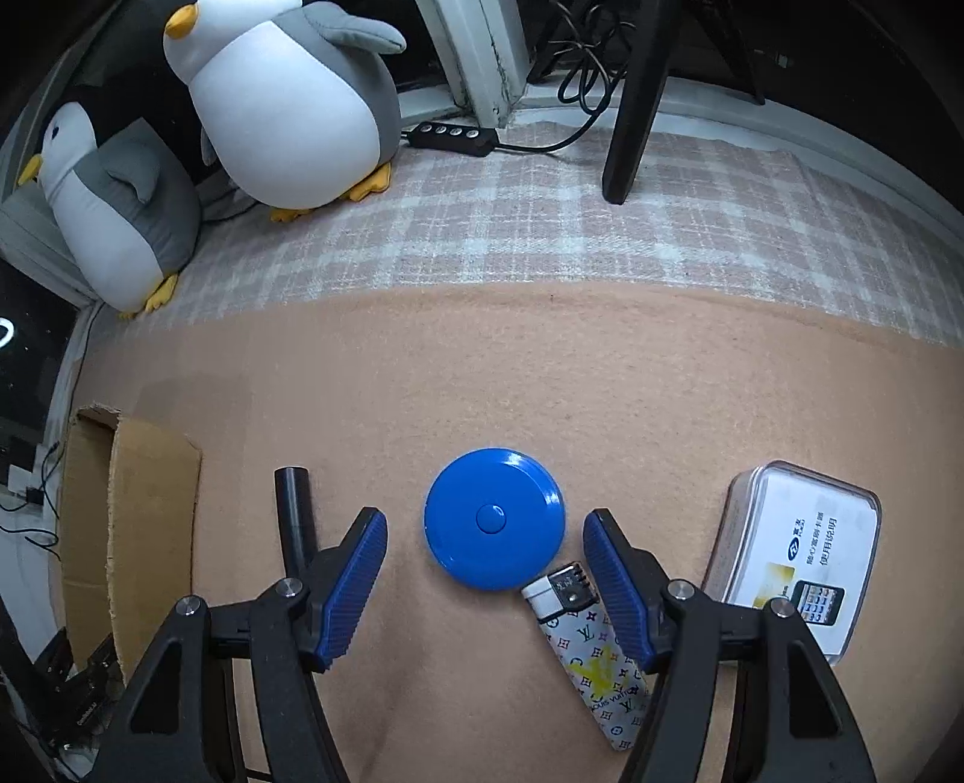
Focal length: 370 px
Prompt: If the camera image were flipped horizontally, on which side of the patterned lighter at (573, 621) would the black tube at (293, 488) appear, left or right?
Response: right

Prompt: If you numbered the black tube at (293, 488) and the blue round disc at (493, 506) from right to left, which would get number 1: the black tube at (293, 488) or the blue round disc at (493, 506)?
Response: the blue round disc

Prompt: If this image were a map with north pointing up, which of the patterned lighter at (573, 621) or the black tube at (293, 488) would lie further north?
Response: the black tube

